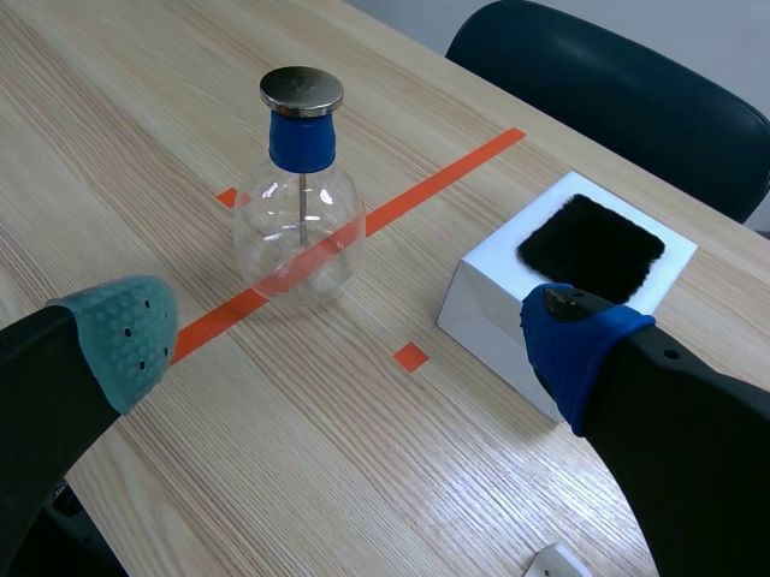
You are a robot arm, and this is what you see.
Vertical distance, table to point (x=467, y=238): 0.0 centimeters
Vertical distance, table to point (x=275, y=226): 8.0 centimeters
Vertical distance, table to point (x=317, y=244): 6.8 centimeters
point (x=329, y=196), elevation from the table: 9.3 centimeters
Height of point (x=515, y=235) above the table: 7.8 centimeters
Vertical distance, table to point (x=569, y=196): 7.8 centimeters
